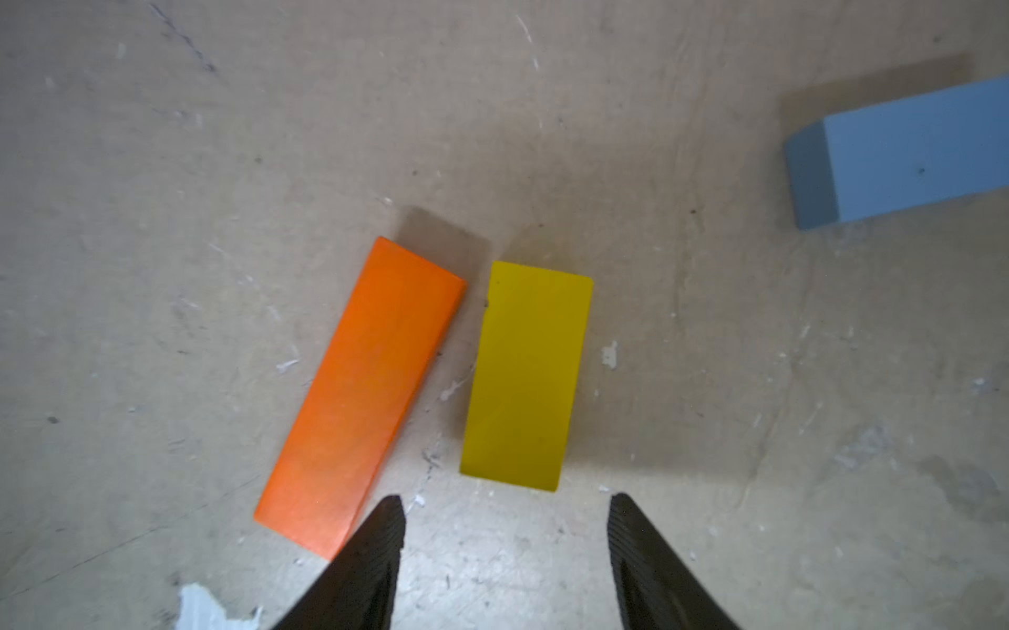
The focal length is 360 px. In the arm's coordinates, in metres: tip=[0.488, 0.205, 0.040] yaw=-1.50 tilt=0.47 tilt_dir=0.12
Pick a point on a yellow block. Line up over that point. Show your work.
Yellow block: pixel (526, 376)
Going straight down, the gripper lands at: (504, 496)
Offset right in the picture ≈ 0.006 m
Offset up in the picture ≈ 0.034 m
Picture right, in the arm's axes = (cos(yaw), sin(yaw)) = (cos(-1.50), sin(-1.50)) = (0.071, -0.997)
Picture up, in the arm's axes = (-sin(yaw), cos(yaw)) = (0.997, 0.071)
Move = offset right × picture right + offset up × picture up = 0.006 × (0.071, -0.997) + 0.034 × (0.997, 0.071) = (0.034, -0.004) m
Goal = tip + move = (0.488, 0.205) + (0.034, -0.004) = (0.522, 0.201) m
Length of the move = √(0.034² + (-0.004)²) = 0.034 m
Lined up already (within 0.02 m)? 0.034 ≥ 0.02, so no
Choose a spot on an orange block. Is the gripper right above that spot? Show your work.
Orange block: pixel (360, 392)
Going straight down, the gripper lands at: (504, 496)
Offset right in the picture ≈ -0.043 m
Offset up in the picture ≈ 0.028 m
Picture right, in the arm's axes = (cos(yaw), sin(yaw)) = (cos(-1.50), sin(-1.50)) = (0.071, -0.997)
Picture up, in the arm's axes = (-sin(yaw), cos(yaw)) = (0.997, 0.071)
Move = offset right × picture right + offset up × picture up = -0.043 × (0.071, -0.997) + 0.028 × (0.997, 0.071) = (0.025, 0.045) m
Goal = tip + move = (0.488, 0.205) + (0.025, 0.045) = (0.513, 0.250) m
Length of the move = √(0.025² + 0.045²) = 0.051 m
Lined up (within 0.02 m)? 0.051 ≥ 0.02, so no
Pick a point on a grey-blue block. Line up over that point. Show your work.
Grey-blue block: pixel (907, 157)
Going straight down, the gripper lands at: (504, 496)
Offset right in the picture ≈ 0.113 m
Offset up in the picture ≈ 0.092 m
Picture right, in the arm's axes = (cos(yaw), sin(yaw)) = (cos(-1.50), sin(-1.50)) = (0.071, -0.997)
Picture up, in the arm's axes = (-sin(yaw), cos(yaw)) = (0.997, 0.071)
Move = offset right × picture right + offset up × picture up = 0.113 × (0.071, -0.997) + 0.092 × (0.997, 0.071) = (0.100, -0.106) m
Goal = tip + move = (0.488, 0.205) + (0.100, -0.106) = (0.588, 0.099) m
Length of the move = √(0.100² + (-0.106)²) = 0.146 m
Lined up already (within 0.02 m)? 0.146 ≥ 0.02, so no
